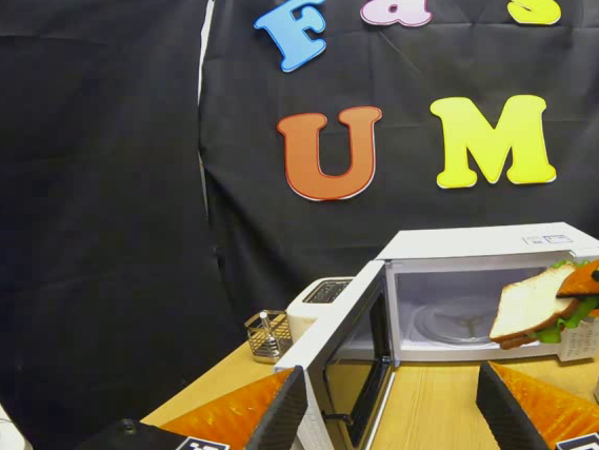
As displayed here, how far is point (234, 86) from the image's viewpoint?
0.982 m

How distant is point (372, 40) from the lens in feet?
2.773

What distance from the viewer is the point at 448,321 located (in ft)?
2.008

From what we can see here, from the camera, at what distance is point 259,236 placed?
1.011m

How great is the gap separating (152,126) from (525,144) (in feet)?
3.445

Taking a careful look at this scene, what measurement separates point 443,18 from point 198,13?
0.807m

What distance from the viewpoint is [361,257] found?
36.36 inches

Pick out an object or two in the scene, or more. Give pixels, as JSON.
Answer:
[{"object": "swung-out door", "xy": [344, 369]}]

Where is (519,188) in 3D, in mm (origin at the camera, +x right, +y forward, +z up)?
(582, 756, 118)

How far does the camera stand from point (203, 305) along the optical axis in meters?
1.005

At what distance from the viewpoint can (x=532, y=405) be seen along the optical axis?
82mm

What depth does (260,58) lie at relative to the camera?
955mm

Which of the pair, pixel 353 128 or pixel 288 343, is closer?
pixel 288 343

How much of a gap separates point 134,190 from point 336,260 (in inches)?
24.27

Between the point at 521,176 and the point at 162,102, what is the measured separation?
3.458 ft

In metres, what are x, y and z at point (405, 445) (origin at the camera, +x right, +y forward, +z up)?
(0.115, 0.343, -0.334)

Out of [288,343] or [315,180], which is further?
[315,180]

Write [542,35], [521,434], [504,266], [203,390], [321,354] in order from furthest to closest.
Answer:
[542,35] → [203,390] → [504,266] → [321,354] → [521,434]
